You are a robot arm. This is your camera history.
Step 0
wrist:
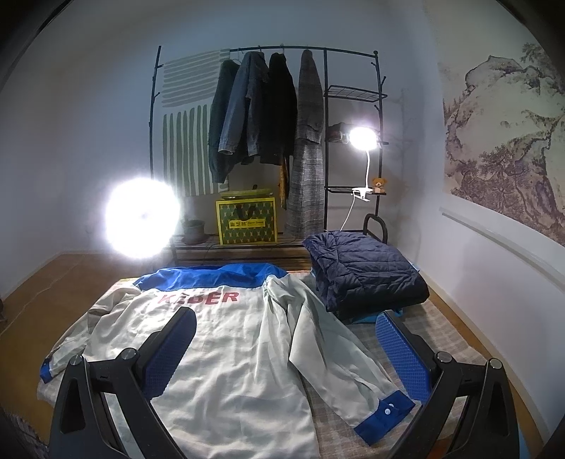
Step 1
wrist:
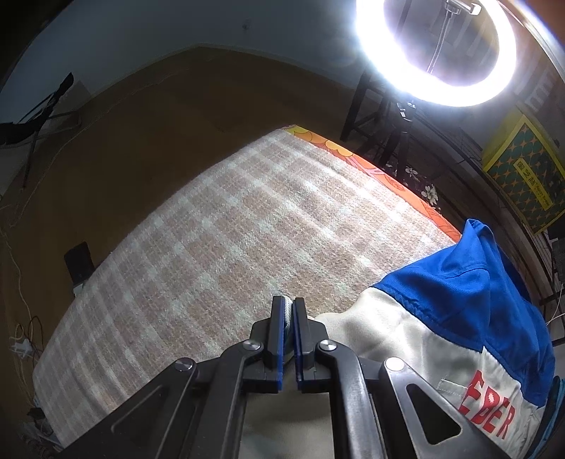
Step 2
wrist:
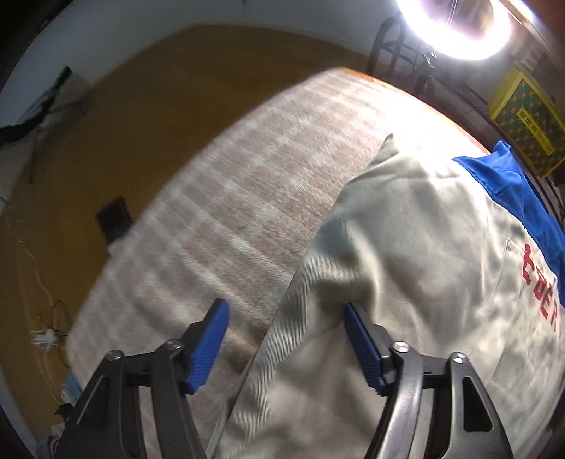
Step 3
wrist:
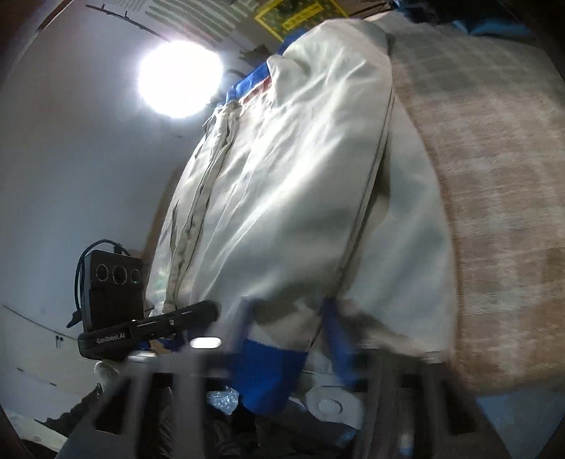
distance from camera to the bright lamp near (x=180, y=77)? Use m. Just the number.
0.582
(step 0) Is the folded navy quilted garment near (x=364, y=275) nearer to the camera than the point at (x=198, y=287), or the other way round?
folded navy quilted garment near (x=364, y=275)
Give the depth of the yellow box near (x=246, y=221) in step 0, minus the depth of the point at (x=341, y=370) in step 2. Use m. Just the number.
1.131
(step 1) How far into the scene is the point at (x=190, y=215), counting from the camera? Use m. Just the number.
0.225
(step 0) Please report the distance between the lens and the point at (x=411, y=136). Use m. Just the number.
1.136
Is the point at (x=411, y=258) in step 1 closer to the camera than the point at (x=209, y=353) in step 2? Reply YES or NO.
NO
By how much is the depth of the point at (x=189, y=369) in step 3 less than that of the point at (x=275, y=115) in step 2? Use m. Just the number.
0.172
